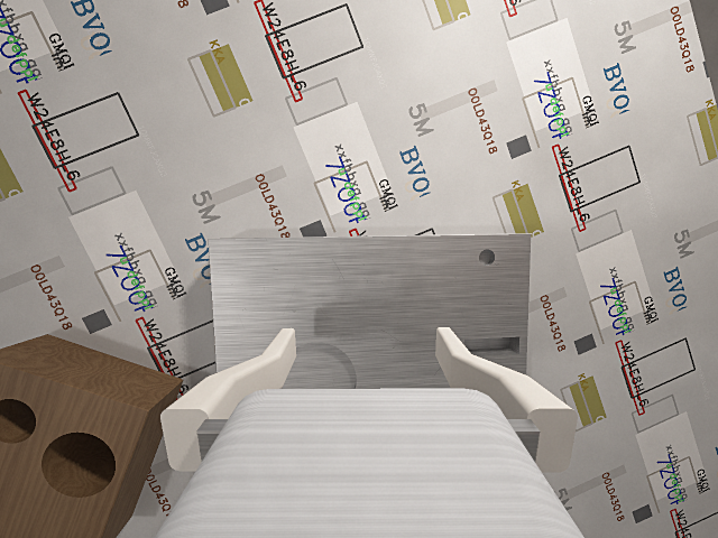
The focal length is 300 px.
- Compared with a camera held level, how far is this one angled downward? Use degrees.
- 83 deg
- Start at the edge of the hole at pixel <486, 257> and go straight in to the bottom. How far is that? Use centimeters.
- 0.6 cm
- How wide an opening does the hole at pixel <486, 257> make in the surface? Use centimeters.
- 1.1 cm
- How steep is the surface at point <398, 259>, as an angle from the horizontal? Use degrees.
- 0 deg
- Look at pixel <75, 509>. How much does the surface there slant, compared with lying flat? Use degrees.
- 0 deg
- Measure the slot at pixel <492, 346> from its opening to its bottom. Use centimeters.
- 1.1 cm
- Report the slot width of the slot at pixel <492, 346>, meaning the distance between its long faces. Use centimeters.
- 1.2 cm
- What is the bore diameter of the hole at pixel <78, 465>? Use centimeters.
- 4.1 cm
